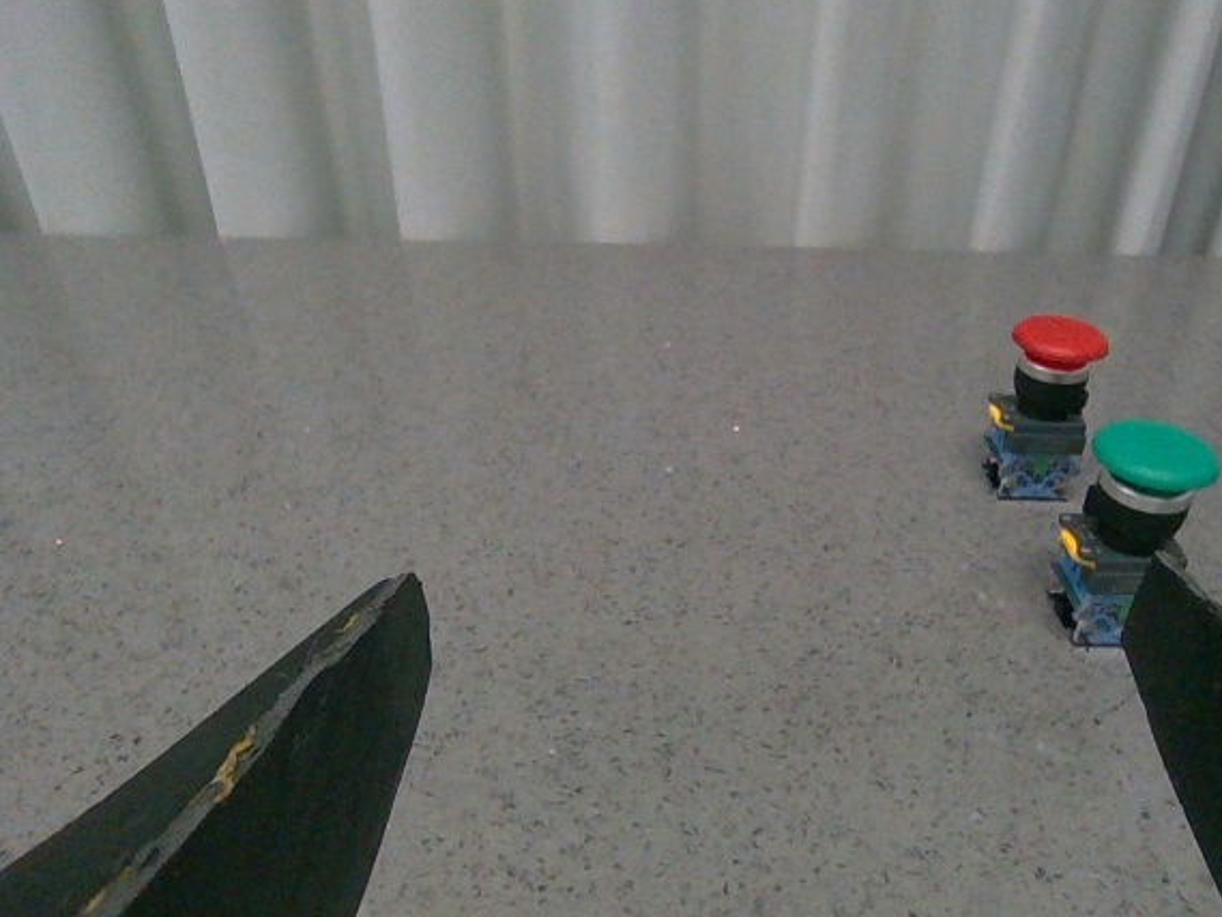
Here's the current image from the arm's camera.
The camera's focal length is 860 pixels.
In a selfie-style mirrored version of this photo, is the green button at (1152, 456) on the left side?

yes

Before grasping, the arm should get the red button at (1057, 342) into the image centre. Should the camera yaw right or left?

right

